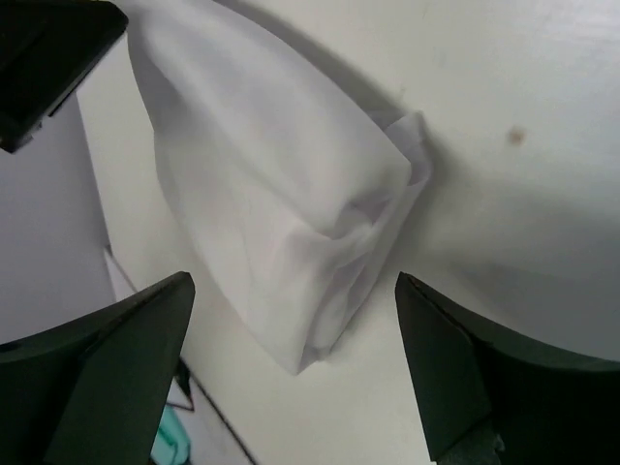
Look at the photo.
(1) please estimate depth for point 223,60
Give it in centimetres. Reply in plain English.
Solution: Point 223,60 is at a depth of 19.4 centimetres.
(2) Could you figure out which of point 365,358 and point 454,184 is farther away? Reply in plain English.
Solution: Of point 365,358 and point 454,184, the one farther from the camera is point 365,358.
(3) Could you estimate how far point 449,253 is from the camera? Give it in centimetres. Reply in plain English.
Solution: The range from the camera to point 449,253 is 18.3 centimetres.
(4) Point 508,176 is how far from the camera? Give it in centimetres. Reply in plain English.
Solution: Point 508,176 has a depth from the camera of 15.2 centimetres.
